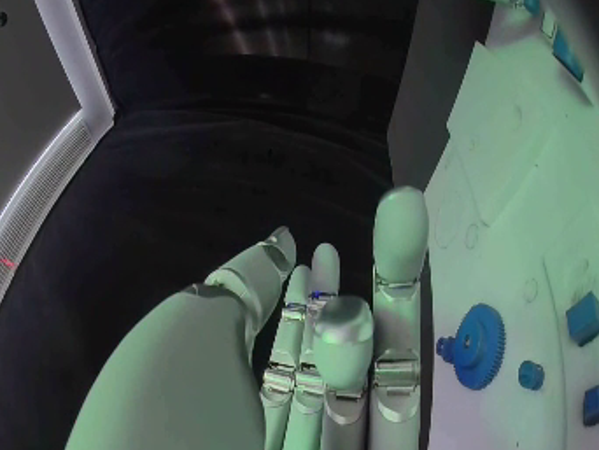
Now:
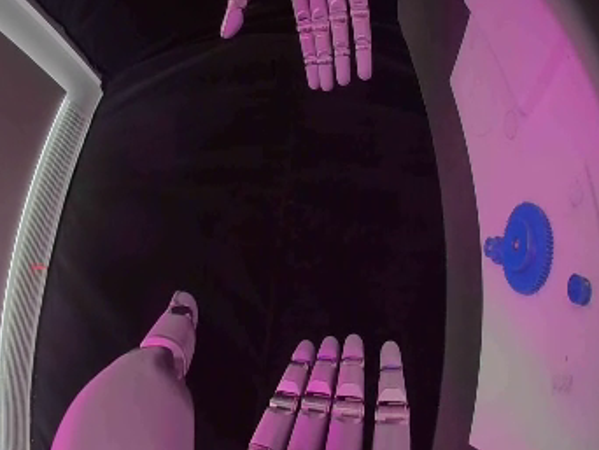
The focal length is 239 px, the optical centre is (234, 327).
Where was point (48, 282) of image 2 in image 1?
[13, 282]
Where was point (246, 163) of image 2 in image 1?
[226, 235]
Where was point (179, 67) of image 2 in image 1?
[186, 127]
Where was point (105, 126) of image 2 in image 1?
[107, 156]
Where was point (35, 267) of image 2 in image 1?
[6, 261]
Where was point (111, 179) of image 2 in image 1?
[98, 207]
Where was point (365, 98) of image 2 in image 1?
[346, 205]
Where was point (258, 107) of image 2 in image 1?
[248, 187]
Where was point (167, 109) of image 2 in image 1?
[166, 162]
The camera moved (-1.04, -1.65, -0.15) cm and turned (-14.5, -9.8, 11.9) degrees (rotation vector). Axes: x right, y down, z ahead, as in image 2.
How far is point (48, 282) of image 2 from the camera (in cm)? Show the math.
In image 1: (13, 282)
Lens distortion: too large to triangulate
Depth ≈ 109.9 cm
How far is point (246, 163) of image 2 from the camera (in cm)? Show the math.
In image 1: (226, 235)
Lens distortion: too large to triangulate
Depth ≈ 71.4 cm
